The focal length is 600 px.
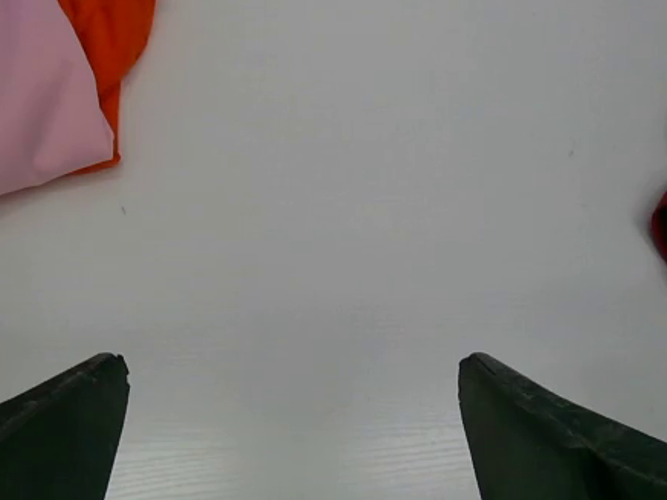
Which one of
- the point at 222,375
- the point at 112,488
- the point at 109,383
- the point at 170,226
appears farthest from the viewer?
the point at 170,226

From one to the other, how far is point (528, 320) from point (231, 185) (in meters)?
0.239

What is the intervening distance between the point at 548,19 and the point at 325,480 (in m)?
0.467

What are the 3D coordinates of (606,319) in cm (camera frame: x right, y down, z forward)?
(20.4, 5.2, 44.8)

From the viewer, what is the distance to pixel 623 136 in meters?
0.531

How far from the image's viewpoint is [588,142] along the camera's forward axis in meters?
0.521

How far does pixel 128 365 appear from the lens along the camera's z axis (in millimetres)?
371

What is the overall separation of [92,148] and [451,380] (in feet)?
0.943

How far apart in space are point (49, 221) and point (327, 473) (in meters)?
0.251

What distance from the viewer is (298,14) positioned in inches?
20.65

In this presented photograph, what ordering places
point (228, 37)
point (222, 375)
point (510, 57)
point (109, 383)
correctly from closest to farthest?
point (109, 383) < point (222, 375) < point (228, 37) < point (510, 57)

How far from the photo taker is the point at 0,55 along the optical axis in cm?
38.1

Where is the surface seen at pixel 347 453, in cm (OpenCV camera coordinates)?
(0.9, 12.9, 37.0)

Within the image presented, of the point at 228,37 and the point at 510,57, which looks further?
the point at 510,57

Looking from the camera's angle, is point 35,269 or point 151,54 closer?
point 35,269

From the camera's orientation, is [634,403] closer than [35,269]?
No

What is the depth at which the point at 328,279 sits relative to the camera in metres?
0.421

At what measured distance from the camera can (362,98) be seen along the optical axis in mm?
497

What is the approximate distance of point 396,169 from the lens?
47.3cm

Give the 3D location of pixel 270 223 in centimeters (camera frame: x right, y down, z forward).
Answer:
(-4.5, -1.9, 43.3)

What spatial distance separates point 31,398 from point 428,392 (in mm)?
322

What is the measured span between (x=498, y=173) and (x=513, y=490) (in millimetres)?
408

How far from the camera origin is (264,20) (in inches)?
20.29
